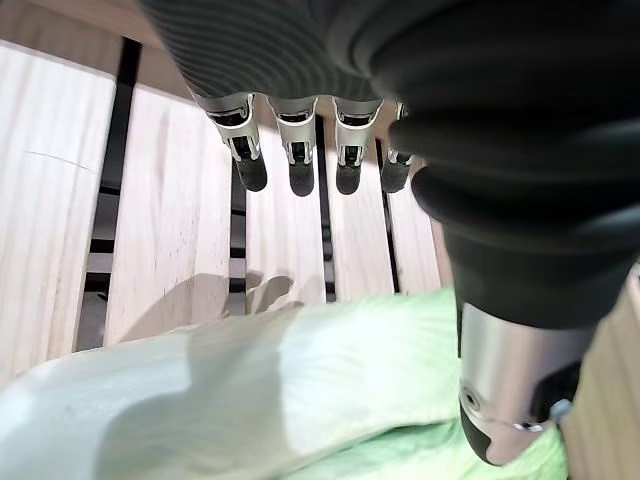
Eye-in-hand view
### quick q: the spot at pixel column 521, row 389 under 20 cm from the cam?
Yes.

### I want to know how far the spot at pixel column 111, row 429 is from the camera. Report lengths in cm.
13.0 cm.

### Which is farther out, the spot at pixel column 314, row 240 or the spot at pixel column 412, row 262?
The spot at pixel column 412, row 262.

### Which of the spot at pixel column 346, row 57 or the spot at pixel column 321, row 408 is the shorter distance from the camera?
The spot at pixel column 346, row 57.

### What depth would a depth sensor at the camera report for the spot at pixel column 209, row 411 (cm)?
14.2 cm.

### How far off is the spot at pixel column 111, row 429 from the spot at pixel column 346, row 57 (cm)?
15.9 cm.

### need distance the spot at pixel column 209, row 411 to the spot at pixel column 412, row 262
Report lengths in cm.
21.0 cm.

